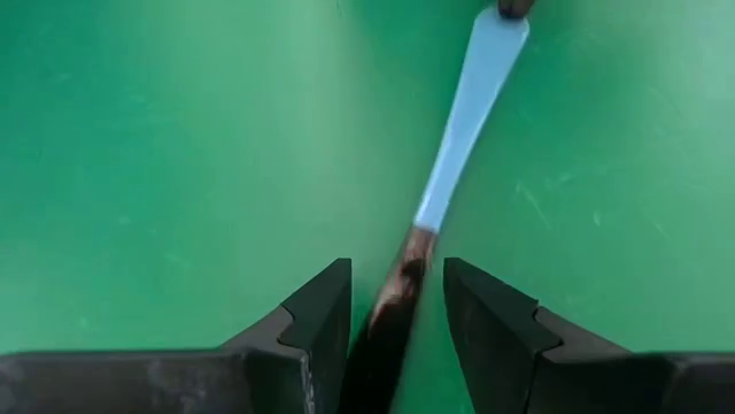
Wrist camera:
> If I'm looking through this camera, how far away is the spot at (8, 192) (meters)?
Close to 0.137 m.
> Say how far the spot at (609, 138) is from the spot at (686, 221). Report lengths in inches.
Around 1.4 in, point to point.
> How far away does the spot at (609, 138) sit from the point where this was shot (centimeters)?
12.8 cm from the camera.
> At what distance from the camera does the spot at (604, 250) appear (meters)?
0.117 m or so.
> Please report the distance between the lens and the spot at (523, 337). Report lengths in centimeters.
6.3 cm or so.
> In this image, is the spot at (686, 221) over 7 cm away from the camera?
Yep
